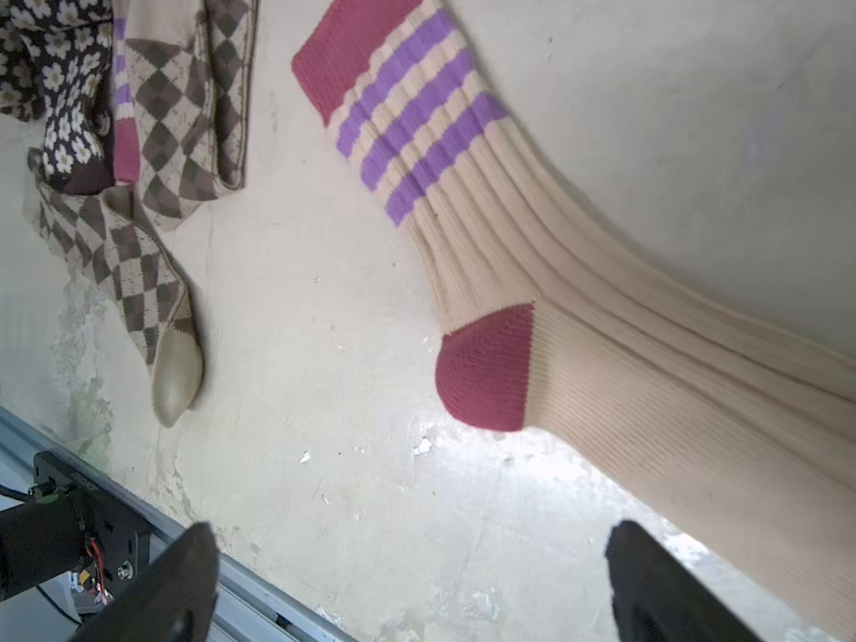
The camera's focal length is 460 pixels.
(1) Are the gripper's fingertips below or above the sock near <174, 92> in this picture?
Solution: Below.
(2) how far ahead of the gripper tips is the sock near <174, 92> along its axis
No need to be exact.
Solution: 9 in.
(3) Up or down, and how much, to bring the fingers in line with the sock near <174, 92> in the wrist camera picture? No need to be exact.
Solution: Up: 3 in.
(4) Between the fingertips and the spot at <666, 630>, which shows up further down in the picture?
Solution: The spot at <666, 630>.
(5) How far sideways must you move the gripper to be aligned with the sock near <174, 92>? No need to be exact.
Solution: Left: 6 in.
